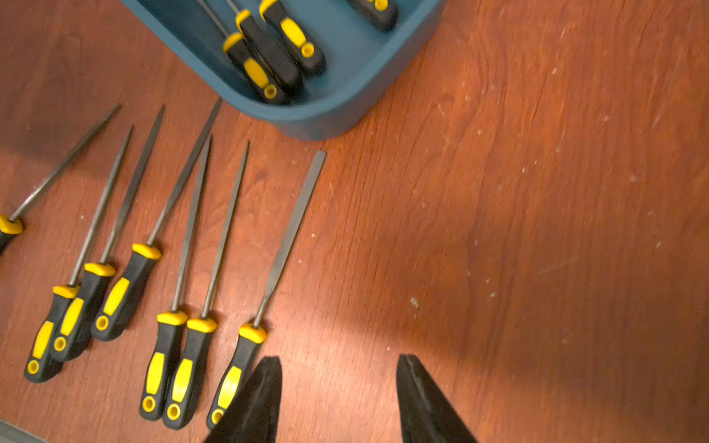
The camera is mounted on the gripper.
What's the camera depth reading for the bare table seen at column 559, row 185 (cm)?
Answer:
roughly 18.3 cm
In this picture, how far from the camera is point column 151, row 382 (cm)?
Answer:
roughly 17.3 cm
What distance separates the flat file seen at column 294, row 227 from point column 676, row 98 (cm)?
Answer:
roughly 25.8 cm
